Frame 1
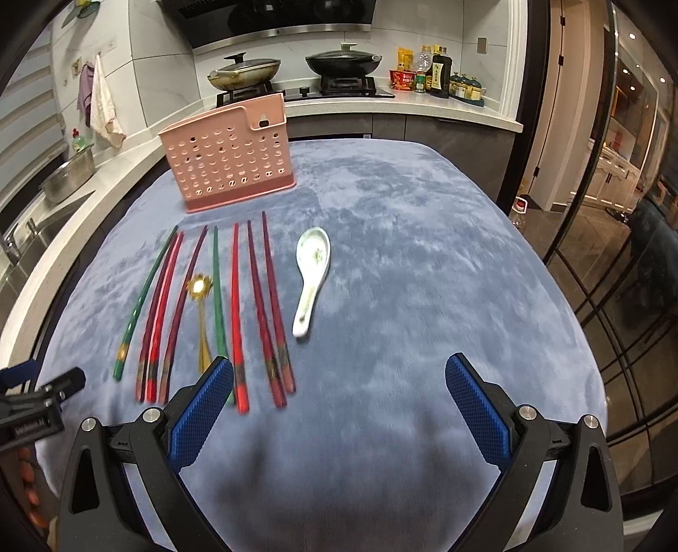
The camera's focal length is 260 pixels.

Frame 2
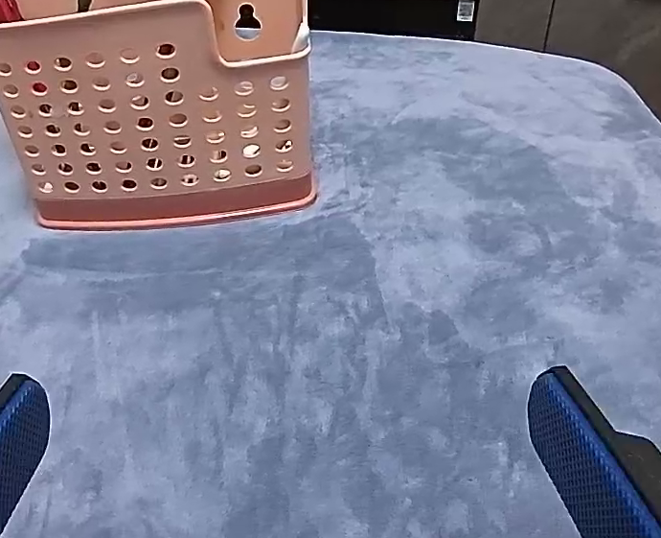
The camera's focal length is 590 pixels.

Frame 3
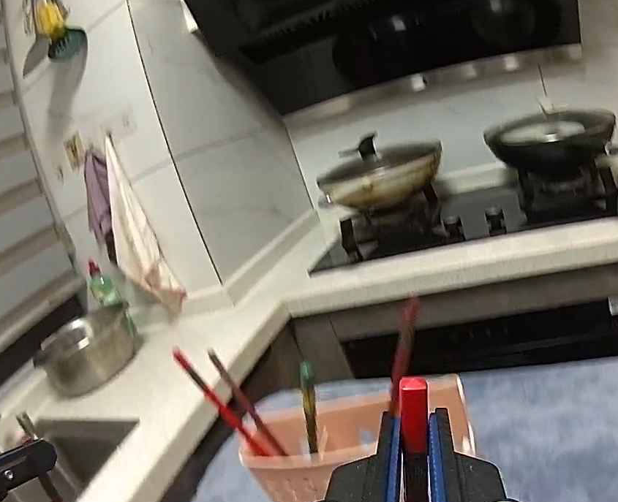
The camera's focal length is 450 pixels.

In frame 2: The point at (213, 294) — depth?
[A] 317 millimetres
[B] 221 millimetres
A

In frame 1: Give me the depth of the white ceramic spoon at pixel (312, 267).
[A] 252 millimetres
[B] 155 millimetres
A

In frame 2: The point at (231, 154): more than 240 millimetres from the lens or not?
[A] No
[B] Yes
B

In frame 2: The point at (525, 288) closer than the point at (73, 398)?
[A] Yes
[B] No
B

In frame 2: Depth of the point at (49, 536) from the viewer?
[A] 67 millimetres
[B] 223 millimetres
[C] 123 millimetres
B

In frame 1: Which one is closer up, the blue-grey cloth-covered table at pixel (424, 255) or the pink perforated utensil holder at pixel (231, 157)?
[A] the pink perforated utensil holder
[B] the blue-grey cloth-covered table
B

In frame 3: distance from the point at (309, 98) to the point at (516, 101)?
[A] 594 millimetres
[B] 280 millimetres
A

